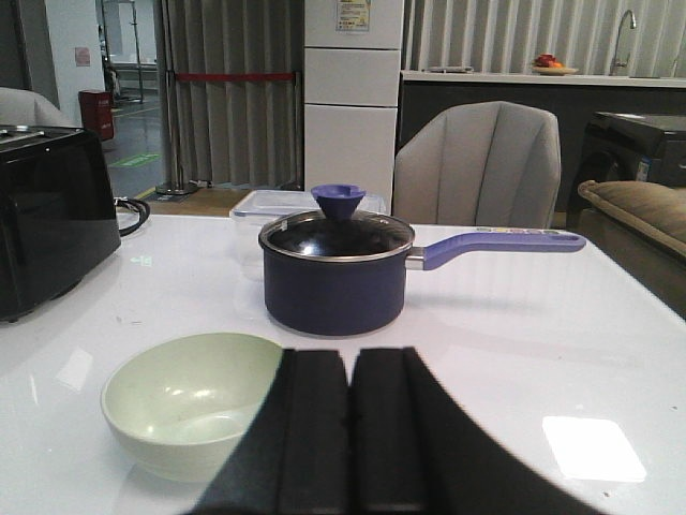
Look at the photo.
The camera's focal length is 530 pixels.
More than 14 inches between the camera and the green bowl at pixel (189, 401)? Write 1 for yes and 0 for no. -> 1
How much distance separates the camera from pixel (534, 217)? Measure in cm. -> 141.1 centimeters
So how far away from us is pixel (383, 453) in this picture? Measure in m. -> 0.083 meters
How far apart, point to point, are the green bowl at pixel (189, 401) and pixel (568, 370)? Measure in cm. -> 35.0 centimeters
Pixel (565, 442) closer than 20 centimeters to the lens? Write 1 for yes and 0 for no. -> 0
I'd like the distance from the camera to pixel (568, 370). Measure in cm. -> 50.7 centimeters
